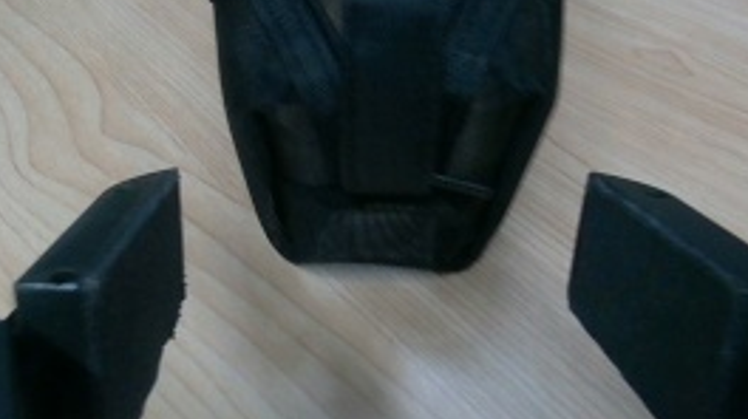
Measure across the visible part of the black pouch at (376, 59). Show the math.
Actual span ≈ 7.5 cm
Endpoints: (219, 59), (556, 59)
Span in pixels = 556 - 219 = 337 px
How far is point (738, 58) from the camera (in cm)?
21.8
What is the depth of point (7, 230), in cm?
18.1
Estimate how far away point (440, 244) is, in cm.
15.5
